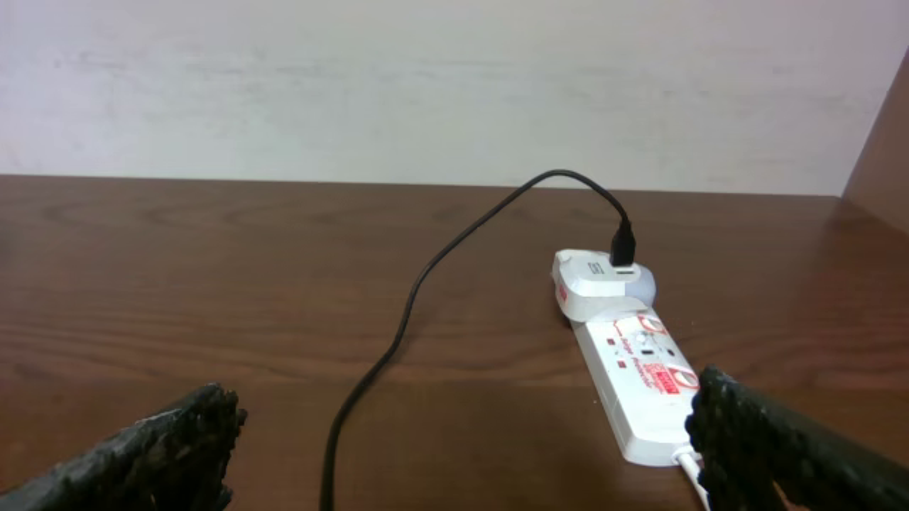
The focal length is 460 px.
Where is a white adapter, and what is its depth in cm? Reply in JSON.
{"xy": [645, 378], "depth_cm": 29.9}
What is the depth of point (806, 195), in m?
0.648
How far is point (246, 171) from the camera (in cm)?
60.7
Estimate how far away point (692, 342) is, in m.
0.370
